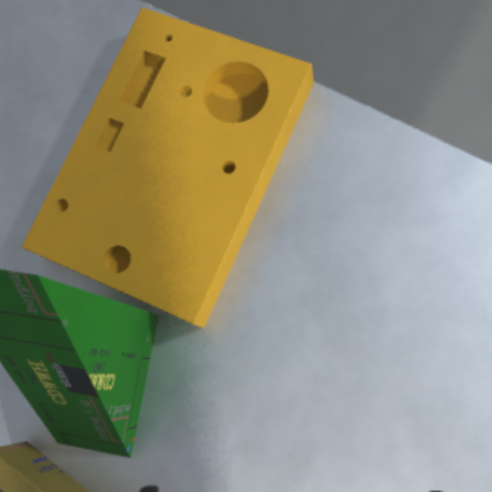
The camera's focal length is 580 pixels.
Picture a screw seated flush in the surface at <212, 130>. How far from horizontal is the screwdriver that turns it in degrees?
About 90°.
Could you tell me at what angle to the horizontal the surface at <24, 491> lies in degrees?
About 0°.
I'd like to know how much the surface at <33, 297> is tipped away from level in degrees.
About 60°.
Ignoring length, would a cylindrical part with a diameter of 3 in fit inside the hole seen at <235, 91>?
No.
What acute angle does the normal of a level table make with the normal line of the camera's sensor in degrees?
About 16°.
